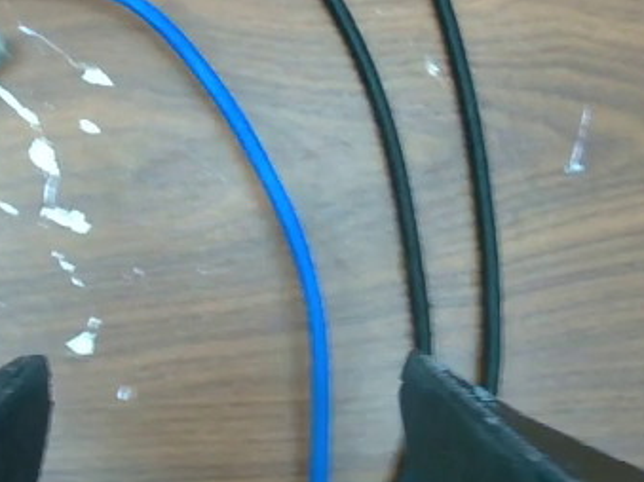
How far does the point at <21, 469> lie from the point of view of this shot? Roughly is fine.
0.12 meters
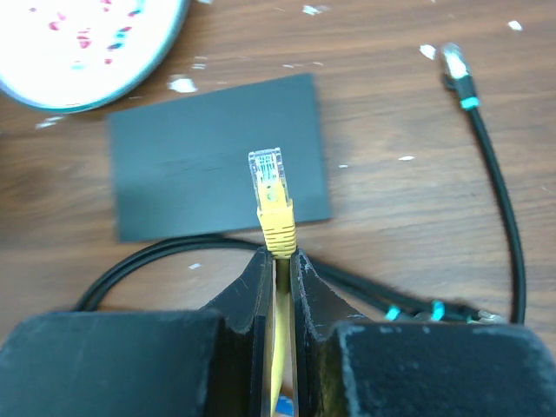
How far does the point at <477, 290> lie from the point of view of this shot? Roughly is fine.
0.22 meters
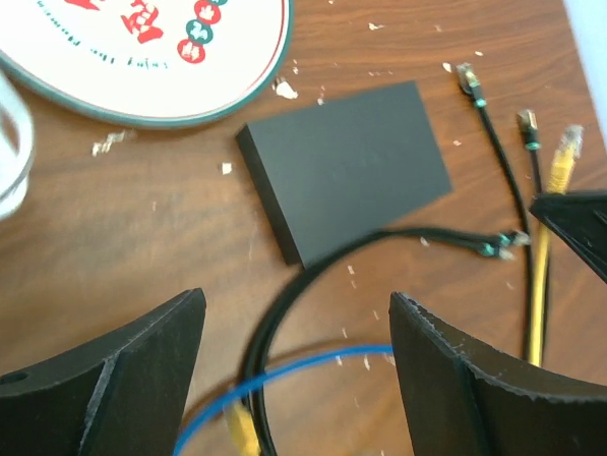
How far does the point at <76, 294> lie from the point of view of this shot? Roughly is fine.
0.22 meters
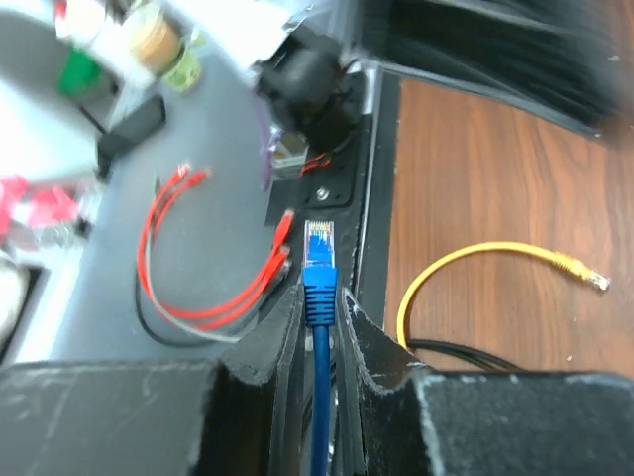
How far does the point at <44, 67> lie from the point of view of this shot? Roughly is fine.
1.91 meters
